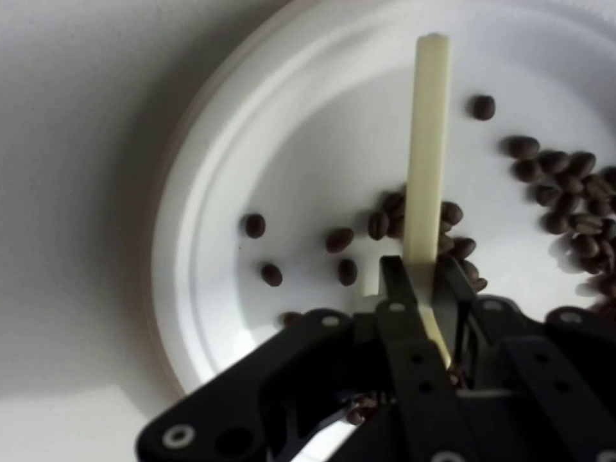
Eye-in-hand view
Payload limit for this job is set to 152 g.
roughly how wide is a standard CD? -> About 12 cm
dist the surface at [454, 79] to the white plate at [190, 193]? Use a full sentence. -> The distance of the surface at [454, 79] from the white plate at [190, 193] is about 98mm.
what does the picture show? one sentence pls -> A black gripper with a pale stick-like piece over a white plate of dark brown beans.
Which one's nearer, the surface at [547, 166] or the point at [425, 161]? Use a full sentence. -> Measured from the camera, the closer of the surface at [547, 166] and the point at [425, 161] is the point at [425, 161].
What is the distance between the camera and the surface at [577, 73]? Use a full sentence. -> The surface at [577, 73] has a depth from the camera of 162mm.
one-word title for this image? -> Beans
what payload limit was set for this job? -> 152 g
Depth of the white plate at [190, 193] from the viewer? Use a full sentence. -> The z-distance from the camera to the white plate at [190, 193] is 159mm.
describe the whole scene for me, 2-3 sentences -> A black gripper reaches in from the bottom, with a long pale cream stick-like piece at its jaws. Below it is a round white plate with small dark brown beans scattered on it, some loose and some bunched up toward the right. The plate sits on a plain light surface.
